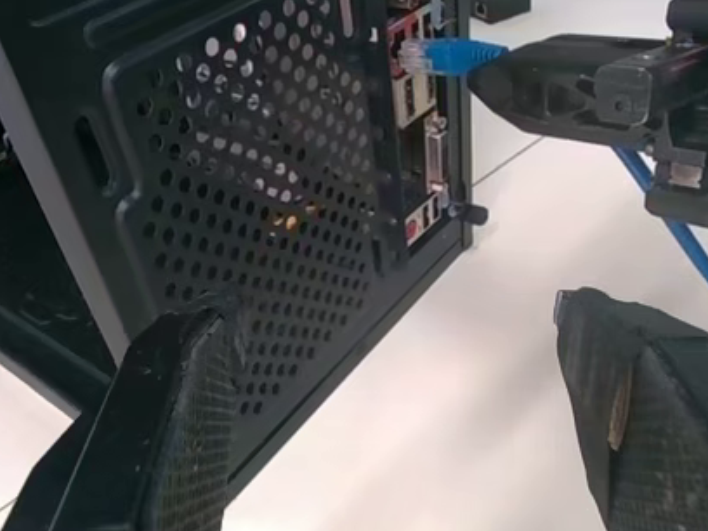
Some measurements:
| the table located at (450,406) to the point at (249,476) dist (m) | 0.086 |
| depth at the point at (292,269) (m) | 0.241 |
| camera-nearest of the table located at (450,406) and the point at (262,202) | point at (262,202) |
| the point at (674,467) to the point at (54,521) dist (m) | 0.060 |
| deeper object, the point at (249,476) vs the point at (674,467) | point at (249,476) |
